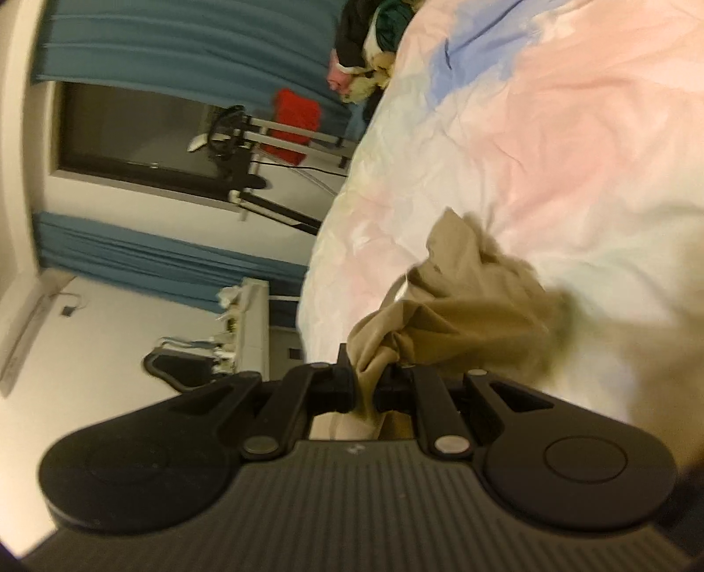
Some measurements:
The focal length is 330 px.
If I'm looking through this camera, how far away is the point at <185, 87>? 1307 mm
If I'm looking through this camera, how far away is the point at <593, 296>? 207 mm
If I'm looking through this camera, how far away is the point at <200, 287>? 2230 mm
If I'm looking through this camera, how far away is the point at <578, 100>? 229 mm
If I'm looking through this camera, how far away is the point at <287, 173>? 1874 mm
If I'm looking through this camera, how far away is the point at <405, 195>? 514 mm
